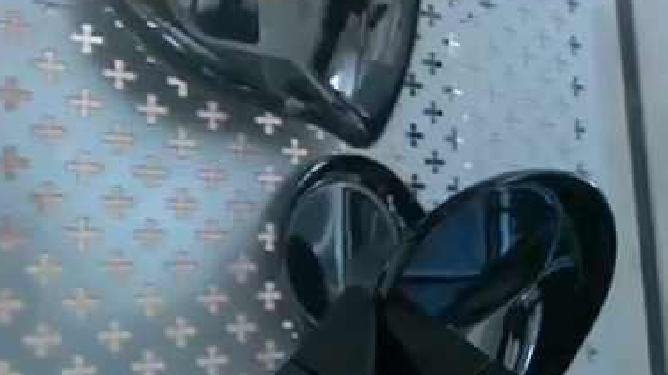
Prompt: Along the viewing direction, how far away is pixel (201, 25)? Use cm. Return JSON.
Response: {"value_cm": 14.3}

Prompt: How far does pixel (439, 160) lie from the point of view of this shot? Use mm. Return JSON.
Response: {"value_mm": 190}

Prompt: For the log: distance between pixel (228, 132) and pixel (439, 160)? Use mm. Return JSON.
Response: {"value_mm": 71}

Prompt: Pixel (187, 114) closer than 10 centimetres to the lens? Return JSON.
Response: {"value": false}

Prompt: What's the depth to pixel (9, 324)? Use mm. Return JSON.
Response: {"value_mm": 129}

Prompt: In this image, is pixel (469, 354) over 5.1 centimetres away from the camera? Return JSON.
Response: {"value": true}

